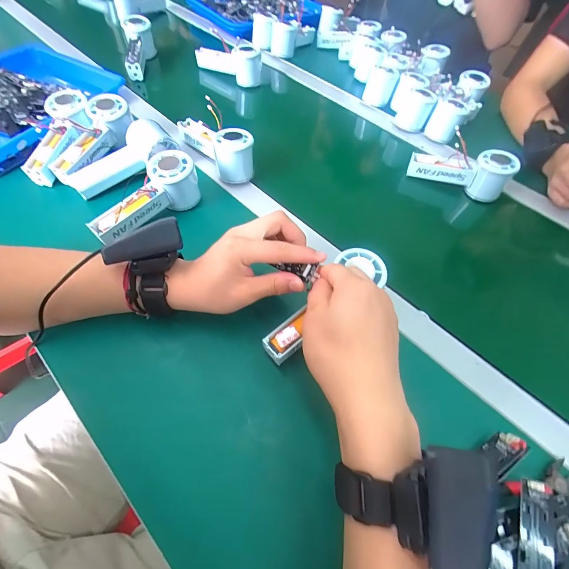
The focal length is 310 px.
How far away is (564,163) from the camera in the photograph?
18.69 inches

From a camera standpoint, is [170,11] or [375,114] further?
[170,11]

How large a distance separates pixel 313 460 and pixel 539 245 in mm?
602

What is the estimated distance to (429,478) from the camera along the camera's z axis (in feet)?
0.525

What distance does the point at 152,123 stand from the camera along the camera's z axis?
1.499 ft

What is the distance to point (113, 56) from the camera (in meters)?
1.109

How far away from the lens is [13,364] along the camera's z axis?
940 millimetres

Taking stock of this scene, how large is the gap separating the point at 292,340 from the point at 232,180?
276mm

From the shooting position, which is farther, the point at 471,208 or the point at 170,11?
the point at 170,11

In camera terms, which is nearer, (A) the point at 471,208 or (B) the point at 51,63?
(A) the point at 471,208

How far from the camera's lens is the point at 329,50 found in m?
0.825

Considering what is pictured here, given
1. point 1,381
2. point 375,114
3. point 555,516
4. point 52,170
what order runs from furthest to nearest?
point 1,381, point 375,114, point 52,170, point 555,516

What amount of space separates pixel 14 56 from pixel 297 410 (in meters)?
0.861

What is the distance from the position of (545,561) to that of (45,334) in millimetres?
482

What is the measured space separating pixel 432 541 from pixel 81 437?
0.453 meters

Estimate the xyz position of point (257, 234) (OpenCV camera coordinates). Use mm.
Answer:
(-26, -48, 292)

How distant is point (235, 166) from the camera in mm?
441

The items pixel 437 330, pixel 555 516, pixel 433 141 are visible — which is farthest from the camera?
pixel 433 141

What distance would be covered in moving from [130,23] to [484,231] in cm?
103.4

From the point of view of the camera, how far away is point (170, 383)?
1.003 feet

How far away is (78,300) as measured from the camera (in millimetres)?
304

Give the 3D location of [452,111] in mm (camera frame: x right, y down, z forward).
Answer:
(299, -309, 548)

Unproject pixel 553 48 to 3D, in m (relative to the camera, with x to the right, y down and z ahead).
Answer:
(0.516, -0.453, 0.590)
